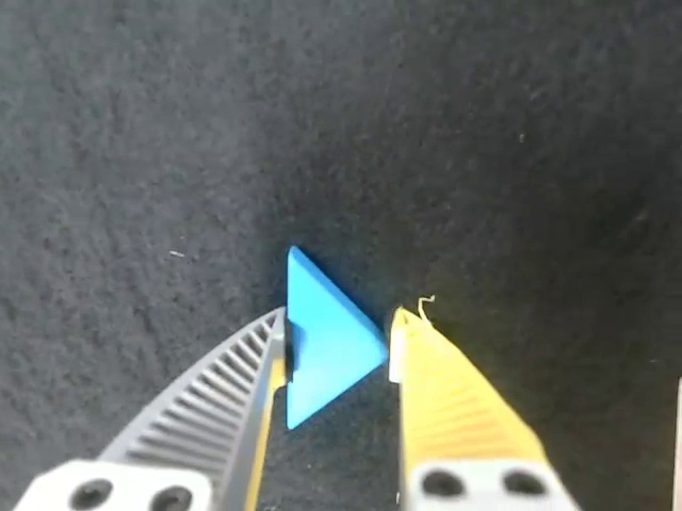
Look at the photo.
From the look of it, the black cloth at (480, 160) is 10 centimetres from the camera.
The segment joining the black cloth at (480, 160) and the blue triangle at (325, 341) has a length of 5 centimetres.
The distance between the lens and the spot at pixel (239, 142) is 10 centimetres.
The blue triangle at (325, 341) appears at a camera distance of 11 centimetres.
The spot at pixel (442, 35) sits 9 centimetres from the camera.
